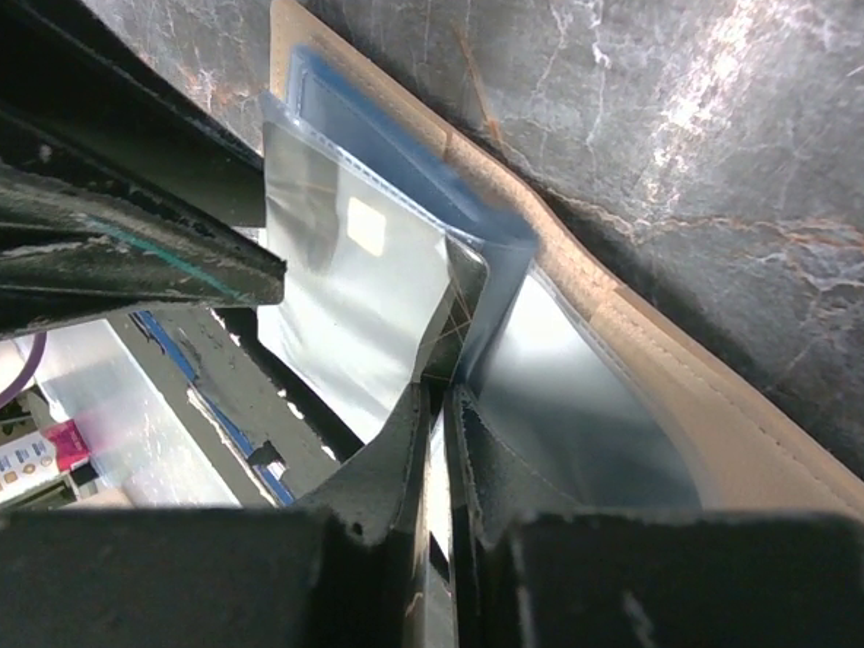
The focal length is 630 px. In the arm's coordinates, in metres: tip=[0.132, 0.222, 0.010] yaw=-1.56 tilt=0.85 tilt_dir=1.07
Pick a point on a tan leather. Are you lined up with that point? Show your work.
Tan leather: pixel (759, 466)
Spot straight below the gripper: (455, 385)
Error right in the picture ≈ 0.070 m
Error up in the picture ≈ 0.020 m (measured parallel to the ground, though from here the point appears below the landing spot)
Picture right, in the arm's axes = (cos(yaw), sin(yaw)) = (cos(-1.56), sin(-1.56)) = (0.011, -1.000)
Picture up, in the arm's axes = (-sin(yaw), cos(yaw)) = (1.000, 0.011)
Move = error right × picture right + error up × picture up = 0.070 × (0.011, -1.000) + 0.020 × (1.000, 0.011) = (0.021, -0.070) m
New position = tip + move = (0.132, 0.222) + (0.021, -0.070) = (0.153, 0.152) m
Distance to move = √(0.021² + (-0.070)²) = 0.073 m
Lined up (within 0.02 m)? 0.073 ≥ 0.02, so no
